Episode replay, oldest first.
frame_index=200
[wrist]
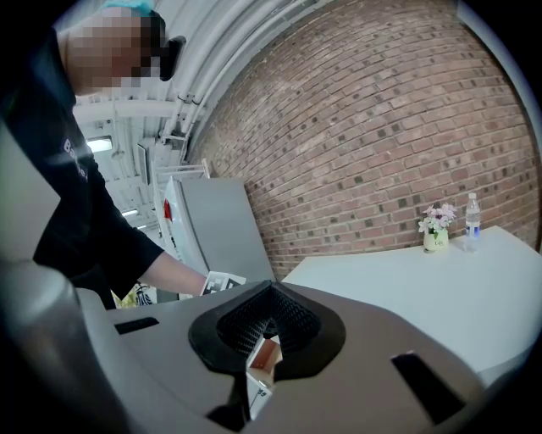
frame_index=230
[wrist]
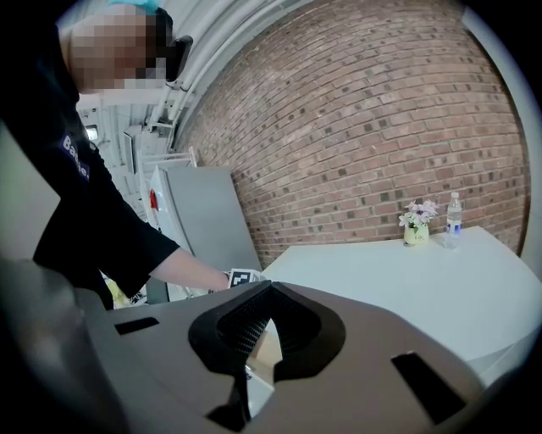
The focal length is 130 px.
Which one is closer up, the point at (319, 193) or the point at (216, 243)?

the point at (319, 193)

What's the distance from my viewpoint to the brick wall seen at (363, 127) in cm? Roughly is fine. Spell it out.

forty-seven centimetres

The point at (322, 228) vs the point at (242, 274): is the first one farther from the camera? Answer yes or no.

yes

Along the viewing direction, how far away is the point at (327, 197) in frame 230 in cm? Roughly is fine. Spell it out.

sixty-nine centimetres

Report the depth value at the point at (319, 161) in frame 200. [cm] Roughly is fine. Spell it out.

sixty-seven centimetres

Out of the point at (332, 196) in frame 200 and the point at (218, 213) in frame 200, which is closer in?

the point at (332, 196) in frame 200

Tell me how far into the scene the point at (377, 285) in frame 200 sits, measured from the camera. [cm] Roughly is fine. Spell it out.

thirty-seven centimetres

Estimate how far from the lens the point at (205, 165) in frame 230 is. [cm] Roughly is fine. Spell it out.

one hundred twenty-nine centimetres

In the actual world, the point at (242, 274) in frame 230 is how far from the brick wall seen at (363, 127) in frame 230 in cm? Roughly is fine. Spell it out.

seventy-nine centimetres

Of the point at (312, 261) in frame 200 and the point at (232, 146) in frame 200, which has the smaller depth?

the point at (312, 261) in frame 200

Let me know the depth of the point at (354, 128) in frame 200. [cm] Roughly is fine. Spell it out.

fifty-one centimetres

